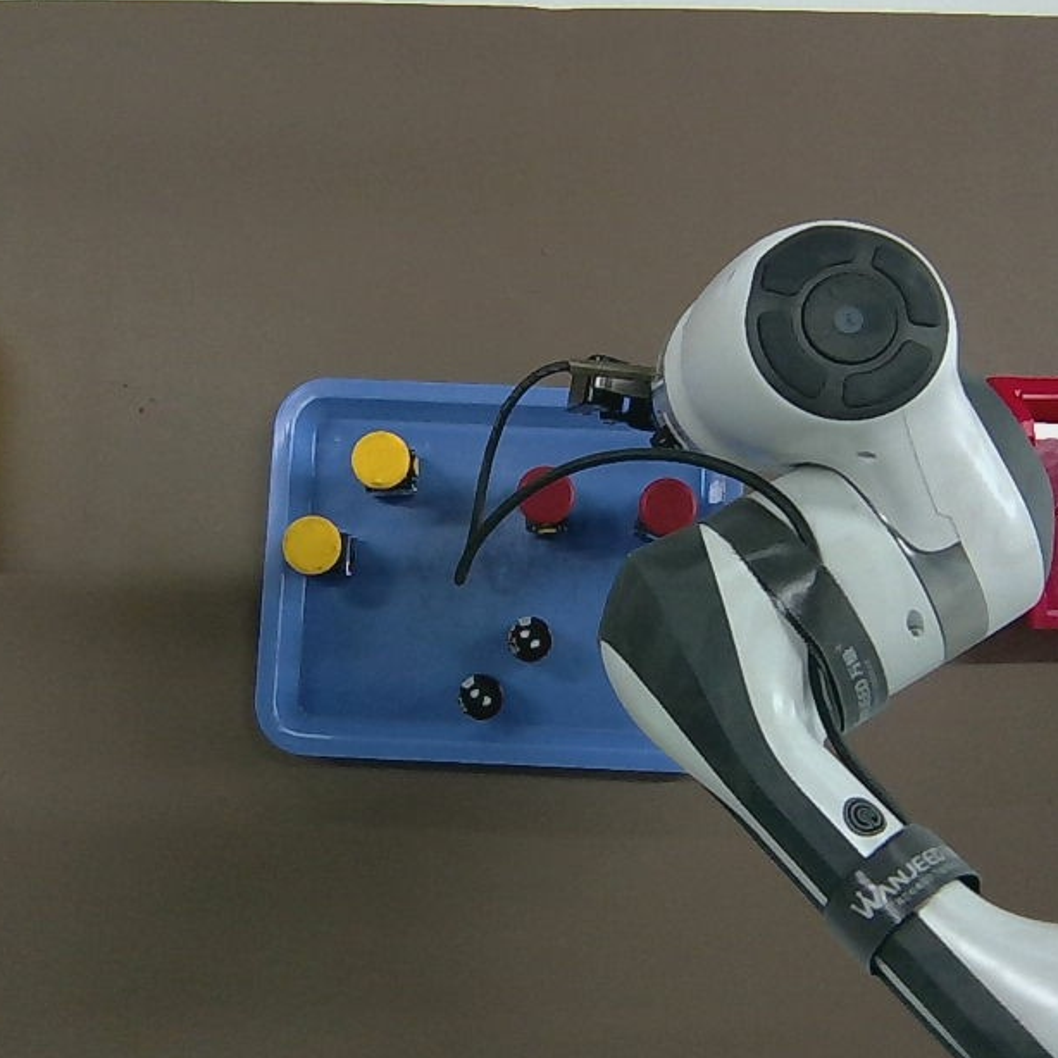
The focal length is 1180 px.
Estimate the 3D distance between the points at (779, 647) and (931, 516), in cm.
7.2
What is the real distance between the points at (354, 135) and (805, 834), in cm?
66.7
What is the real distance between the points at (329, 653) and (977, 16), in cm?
68.3
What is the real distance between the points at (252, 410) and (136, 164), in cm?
21.0
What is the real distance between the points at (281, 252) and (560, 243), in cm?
20.9
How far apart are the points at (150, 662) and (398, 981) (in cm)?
28.4
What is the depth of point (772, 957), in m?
0.818
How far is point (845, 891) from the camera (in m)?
0.387
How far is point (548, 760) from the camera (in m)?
0.810
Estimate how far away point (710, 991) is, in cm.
81.6
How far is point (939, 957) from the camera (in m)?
0.371
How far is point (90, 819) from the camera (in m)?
0.839
